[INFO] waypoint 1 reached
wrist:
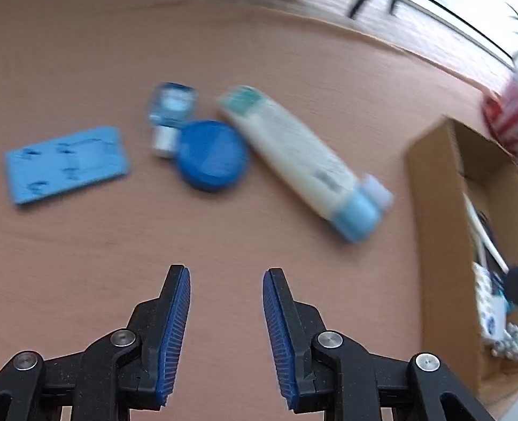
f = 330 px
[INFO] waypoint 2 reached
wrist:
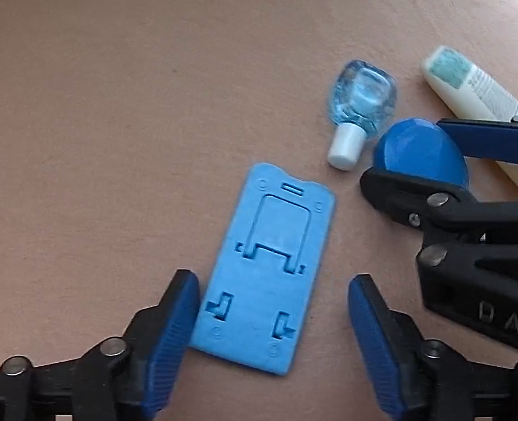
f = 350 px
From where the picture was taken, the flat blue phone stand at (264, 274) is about 139 mm away.
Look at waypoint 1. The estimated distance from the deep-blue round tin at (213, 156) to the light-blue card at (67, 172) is 108 mm.
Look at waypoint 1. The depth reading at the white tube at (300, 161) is 244 mm.
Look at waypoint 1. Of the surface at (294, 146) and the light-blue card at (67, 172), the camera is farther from the surface at (294, 146).
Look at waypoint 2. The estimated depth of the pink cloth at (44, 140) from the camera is 139 mm.
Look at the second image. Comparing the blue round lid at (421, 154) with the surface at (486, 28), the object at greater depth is the surface at (486, 28).
